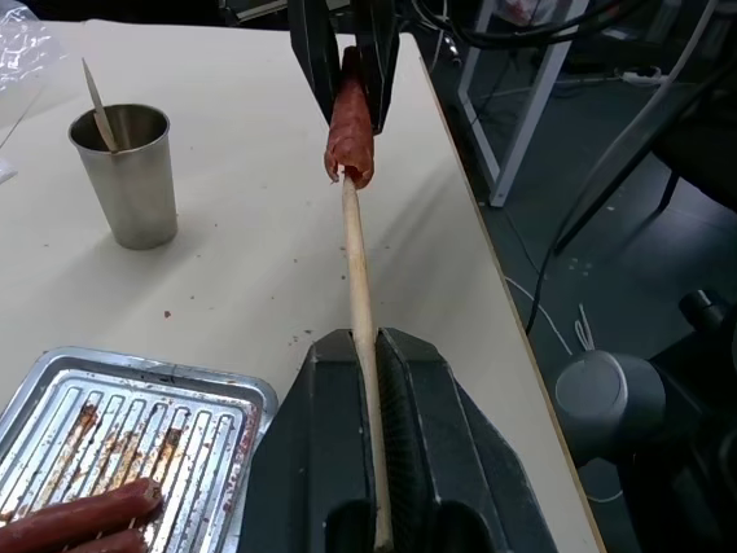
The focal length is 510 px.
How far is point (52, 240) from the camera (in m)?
0.387
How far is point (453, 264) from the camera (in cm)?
38.4
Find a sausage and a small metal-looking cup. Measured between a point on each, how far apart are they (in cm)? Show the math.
Sausage: at (53, 527), depth ~ 22.0 cm
Small metal-looking cup: at (131, 180), depth ~ 33.5 cm
Offset across the image ~ 18.1 cm
Depth offset = 33.5 - 22.0 = 11.5 cm
Distance = sqrt(offset across the image**2 + depth offset**2) = sqrt(18.1**2 + 11.5**2) = 21.4 cm
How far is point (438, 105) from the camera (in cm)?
54.9
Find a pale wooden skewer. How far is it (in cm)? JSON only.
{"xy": [364, 333], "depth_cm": 9.6}
